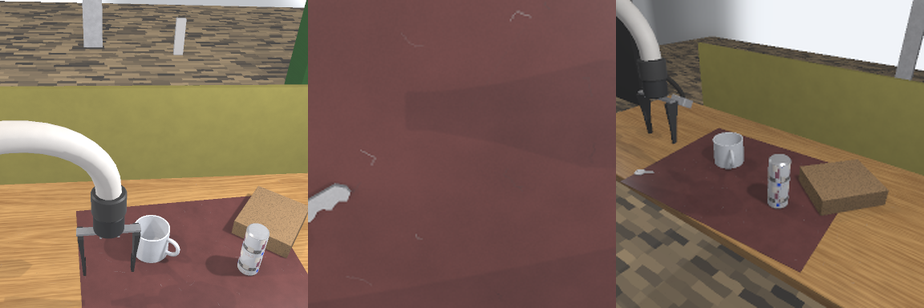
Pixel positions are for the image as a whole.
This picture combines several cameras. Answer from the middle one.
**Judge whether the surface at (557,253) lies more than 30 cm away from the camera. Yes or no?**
no

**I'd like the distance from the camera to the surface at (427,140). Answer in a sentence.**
I'd say 19.9 cm.

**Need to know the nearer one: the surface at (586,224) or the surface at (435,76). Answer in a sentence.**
It looks like the surface at (435,76) is nearer.

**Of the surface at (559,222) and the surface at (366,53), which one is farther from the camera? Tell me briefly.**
The surface at (559,222), by depth.

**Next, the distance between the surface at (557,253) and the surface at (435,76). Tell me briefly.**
Roughly 9.3 cm.

